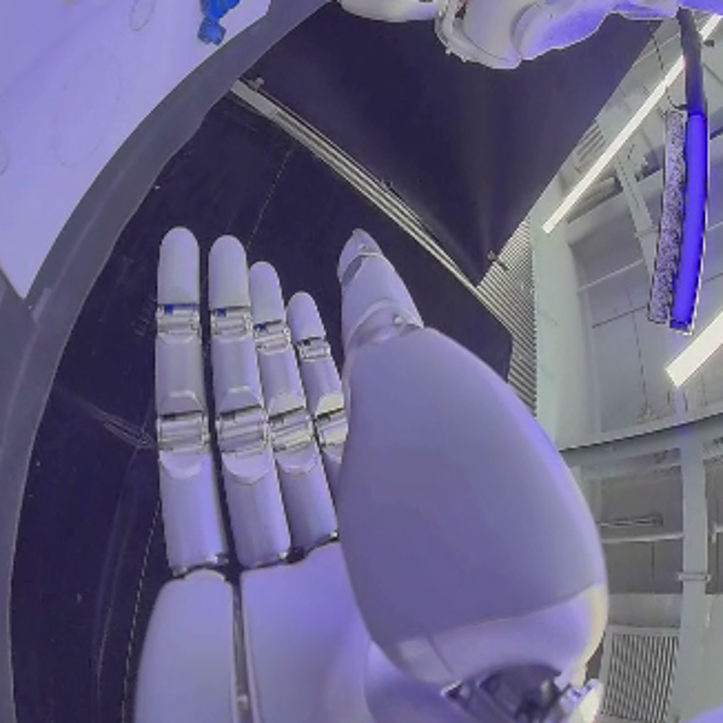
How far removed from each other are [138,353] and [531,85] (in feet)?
5.063

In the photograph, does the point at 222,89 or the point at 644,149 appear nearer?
the point at 222,89

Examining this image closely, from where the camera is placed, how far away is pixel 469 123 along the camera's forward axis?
104.8cm

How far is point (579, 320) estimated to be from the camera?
2.553 m

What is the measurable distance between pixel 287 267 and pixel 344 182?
0.363m

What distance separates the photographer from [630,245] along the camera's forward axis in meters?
2.246

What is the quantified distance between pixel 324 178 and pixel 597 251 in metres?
3.233

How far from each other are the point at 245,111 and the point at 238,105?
1.31 inches

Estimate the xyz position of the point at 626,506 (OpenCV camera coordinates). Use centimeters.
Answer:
(247.1, 113.5, 199.3)

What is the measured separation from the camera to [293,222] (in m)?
0.904

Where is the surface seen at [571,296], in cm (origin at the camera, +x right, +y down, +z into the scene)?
(211.7, -53.7, 253.7)

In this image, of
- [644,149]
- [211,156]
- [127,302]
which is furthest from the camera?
[644,149]

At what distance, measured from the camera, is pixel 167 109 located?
23.1cm

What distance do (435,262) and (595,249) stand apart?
280.2 centimetres

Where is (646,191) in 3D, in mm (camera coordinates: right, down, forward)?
(2891, -1421, 1983)

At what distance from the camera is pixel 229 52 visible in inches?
11.18

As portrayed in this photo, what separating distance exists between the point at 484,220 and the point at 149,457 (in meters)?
1.514

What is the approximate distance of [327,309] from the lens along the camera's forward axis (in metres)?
0.885

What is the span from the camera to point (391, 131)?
43.76 inches

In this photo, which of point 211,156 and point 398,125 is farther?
point 398,125

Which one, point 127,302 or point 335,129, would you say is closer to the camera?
point 127,302

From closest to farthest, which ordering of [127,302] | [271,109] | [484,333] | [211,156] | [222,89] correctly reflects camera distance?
1. [222,89]
2. [127,302]
3. [211,156]
4. [271,109]
5. [484,333]

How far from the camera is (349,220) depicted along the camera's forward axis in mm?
1005
